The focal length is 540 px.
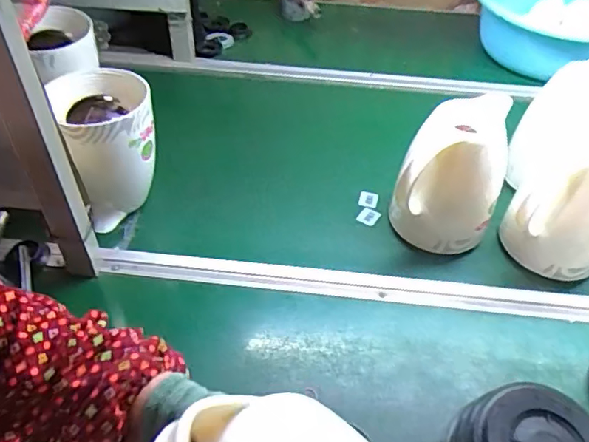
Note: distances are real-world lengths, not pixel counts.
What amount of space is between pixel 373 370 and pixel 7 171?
0.51 meters

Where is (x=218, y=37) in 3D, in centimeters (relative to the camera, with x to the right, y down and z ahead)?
(-15.2, -36.7, 108.5)

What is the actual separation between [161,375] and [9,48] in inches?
14.39

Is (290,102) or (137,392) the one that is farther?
(290,102)

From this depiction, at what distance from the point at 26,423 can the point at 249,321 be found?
1.184 ft

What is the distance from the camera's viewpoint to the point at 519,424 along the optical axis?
557mm

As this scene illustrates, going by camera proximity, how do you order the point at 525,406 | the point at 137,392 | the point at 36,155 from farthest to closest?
the point at 36,155 > the point at 525,406 > the point at 137,392

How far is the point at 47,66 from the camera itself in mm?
818

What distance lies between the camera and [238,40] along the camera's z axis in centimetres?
107.8

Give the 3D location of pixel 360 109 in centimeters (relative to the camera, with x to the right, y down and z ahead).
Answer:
(13.4, -22.8, 110.4)

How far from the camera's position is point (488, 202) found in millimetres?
768

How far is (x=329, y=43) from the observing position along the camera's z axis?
3.877 feet

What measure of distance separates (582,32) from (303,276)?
96.1 centimetres

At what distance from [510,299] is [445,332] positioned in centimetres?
11.9

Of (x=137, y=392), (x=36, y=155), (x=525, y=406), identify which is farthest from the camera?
(x=36, y=155)

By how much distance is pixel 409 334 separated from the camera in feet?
2.39

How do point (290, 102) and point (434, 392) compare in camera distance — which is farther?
point (290, 102)

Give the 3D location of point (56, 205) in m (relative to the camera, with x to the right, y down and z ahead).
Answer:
(-0.303, -0.020, 0.690)

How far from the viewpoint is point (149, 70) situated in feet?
3.36

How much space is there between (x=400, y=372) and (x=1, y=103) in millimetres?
562

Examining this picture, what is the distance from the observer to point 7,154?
62.8 cm

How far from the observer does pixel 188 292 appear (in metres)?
0.75

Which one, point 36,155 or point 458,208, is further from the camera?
point 458,208
